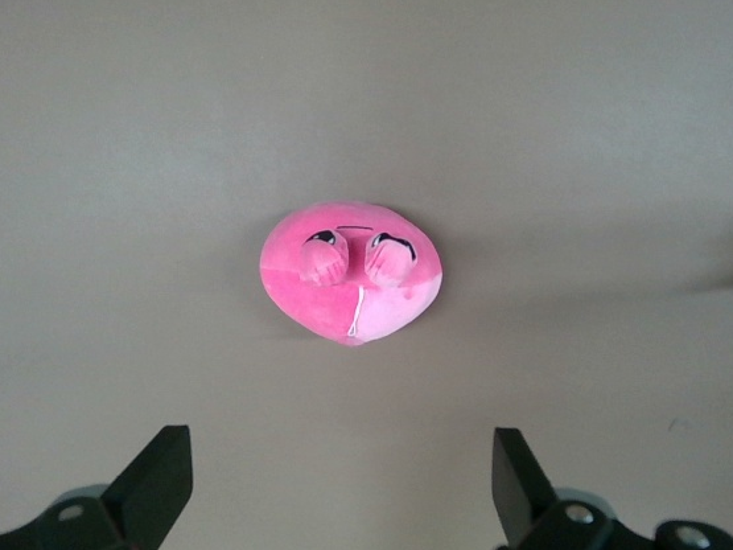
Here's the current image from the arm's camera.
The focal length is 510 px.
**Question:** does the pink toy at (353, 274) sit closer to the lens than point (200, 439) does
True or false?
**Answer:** True

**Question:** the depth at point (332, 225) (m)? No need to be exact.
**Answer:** 0.50 m

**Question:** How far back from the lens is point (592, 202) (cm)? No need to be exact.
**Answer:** 60 cm

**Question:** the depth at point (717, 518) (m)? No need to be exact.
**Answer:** 0.66 m

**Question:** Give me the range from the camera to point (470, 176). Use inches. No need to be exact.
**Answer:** 24 in

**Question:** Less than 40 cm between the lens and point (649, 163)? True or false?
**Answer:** False

